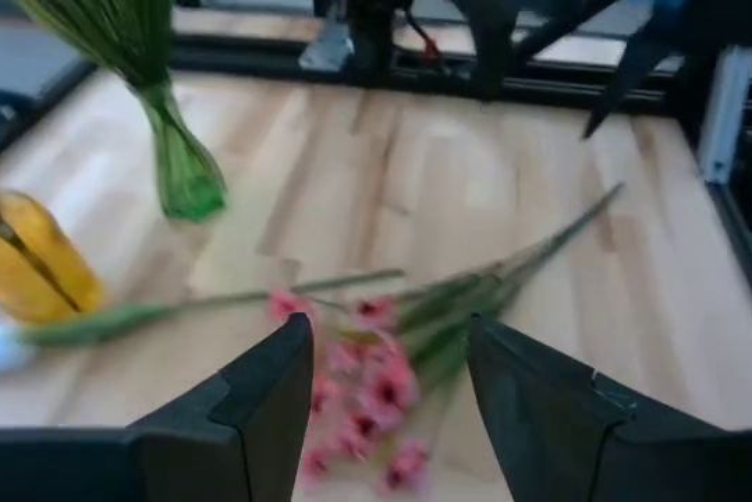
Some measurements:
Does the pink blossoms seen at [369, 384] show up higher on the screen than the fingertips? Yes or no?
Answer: No
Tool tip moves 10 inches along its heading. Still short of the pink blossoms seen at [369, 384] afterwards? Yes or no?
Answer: No
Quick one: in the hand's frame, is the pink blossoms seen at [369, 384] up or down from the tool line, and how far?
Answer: Down 4.5 inches
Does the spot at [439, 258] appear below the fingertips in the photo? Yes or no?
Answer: No
